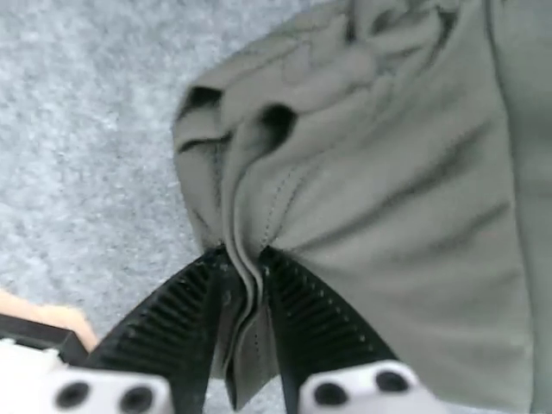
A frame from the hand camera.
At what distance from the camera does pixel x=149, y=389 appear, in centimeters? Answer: 7.4
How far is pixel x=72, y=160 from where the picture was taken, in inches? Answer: 4.1
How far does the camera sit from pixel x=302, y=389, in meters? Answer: 0.076
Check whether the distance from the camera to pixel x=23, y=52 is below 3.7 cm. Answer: No
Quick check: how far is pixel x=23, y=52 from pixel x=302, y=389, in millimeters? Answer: 96
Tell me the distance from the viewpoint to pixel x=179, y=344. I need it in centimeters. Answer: 9.0
